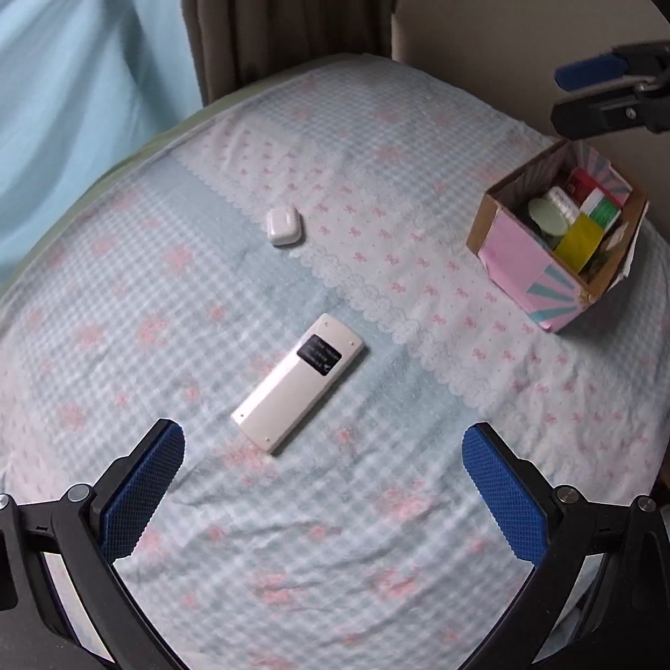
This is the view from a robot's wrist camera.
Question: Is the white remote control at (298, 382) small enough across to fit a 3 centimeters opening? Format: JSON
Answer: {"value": false}

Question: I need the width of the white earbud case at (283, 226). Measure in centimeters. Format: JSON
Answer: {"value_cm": 4.8}

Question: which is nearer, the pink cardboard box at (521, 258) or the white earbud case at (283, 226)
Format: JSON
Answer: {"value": "pink cardboard box"}

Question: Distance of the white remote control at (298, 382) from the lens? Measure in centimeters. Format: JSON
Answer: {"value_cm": 33.4}

